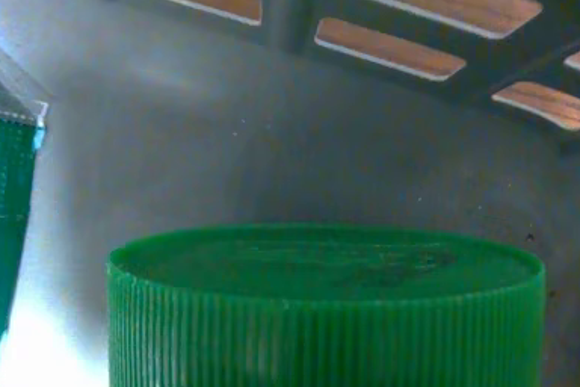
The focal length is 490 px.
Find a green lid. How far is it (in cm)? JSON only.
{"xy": [327, 345], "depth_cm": 5.6}
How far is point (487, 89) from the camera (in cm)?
9.3
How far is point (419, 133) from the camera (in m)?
0.110
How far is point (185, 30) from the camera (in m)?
0.100
